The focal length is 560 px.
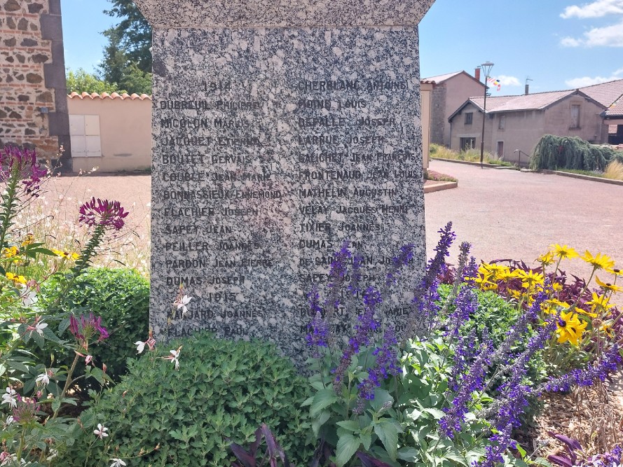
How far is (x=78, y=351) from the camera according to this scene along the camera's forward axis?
188cm

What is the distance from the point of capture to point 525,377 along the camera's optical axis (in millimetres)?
2839

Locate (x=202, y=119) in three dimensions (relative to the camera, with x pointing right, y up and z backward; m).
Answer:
(-0.58, 0.61, -2.96)

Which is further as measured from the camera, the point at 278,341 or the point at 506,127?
the point at 506,127

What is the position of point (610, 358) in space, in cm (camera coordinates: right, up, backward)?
(117, -49, -217)

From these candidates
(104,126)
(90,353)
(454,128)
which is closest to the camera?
(90,353)

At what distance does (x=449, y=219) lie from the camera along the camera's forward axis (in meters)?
10.5

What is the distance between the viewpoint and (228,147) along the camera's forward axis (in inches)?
117

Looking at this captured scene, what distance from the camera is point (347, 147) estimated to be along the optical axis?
3.01 meters

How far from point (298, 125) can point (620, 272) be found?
8.16 feet

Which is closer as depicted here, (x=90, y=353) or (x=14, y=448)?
(x=14, y=448)

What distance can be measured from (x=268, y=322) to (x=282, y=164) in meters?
0.87

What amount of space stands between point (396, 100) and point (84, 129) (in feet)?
59.9

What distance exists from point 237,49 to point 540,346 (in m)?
2.08

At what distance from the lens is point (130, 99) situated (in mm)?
19663

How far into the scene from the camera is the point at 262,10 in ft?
9.54

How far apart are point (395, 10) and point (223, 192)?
1321 millimetres

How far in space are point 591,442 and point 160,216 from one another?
7.89 ft

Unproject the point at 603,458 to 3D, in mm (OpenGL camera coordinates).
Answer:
(1162, -899, -2205)

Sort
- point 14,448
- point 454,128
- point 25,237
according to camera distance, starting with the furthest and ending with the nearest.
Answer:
point 454,128, point 25,237, point 14,448

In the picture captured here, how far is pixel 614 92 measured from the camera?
3808 cm

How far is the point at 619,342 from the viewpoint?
10.9ft
